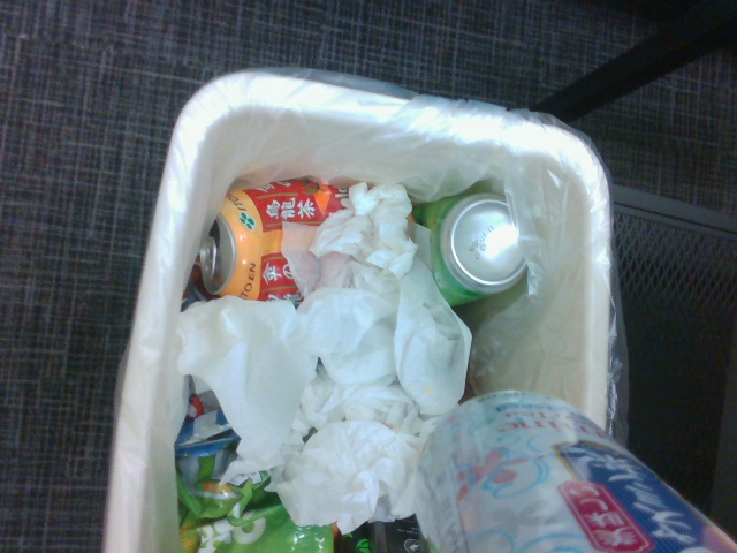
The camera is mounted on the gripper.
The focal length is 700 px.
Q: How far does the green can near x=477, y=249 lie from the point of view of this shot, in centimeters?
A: It's about 42.6 cm away.
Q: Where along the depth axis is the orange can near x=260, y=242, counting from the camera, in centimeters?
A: 42.7 cm.
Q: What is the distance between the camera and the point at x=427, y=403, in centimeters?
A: It's about 43.0 cm away.
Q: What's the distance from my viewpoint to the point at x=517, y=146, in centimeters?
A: Close to 37.5 cm.
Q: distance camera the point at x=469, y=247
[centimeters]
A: About 42.5 cm from the camera.
